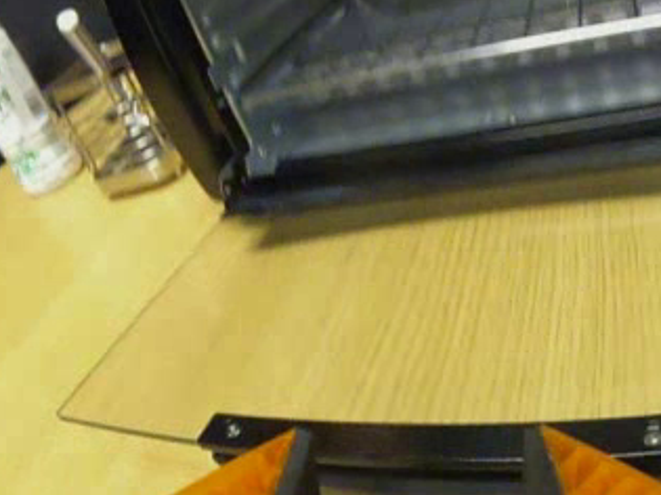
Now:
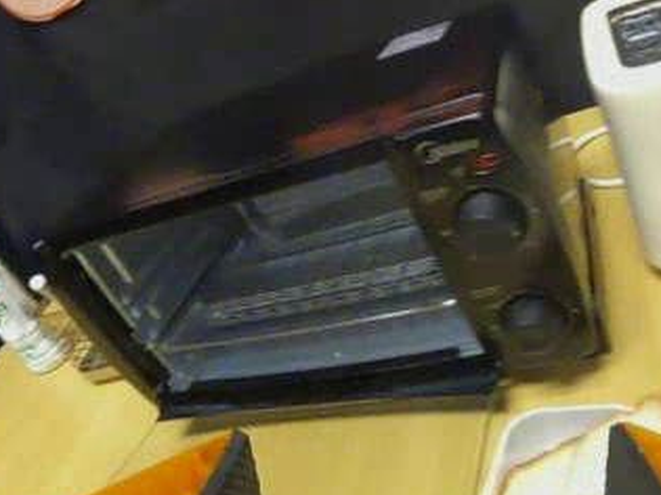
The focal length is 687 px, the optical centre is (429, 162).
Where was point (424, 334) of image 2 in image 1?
out of view
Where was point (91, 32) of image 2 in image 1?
out of view
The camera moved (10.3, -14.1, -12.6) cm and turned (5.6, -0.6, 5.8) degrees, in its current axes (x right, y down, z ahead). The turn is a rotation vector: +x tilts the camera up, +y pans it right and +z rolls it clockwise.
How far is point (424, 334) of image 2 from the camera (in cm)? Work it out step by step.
Same point in image 1: out of view, so can't triangulate
Depth ~ 40.1 cm
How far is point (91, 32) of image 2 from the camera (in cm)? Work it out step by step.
Same point in image 1: out of view, so can't triangulate
Depth ~ 84.4 cm
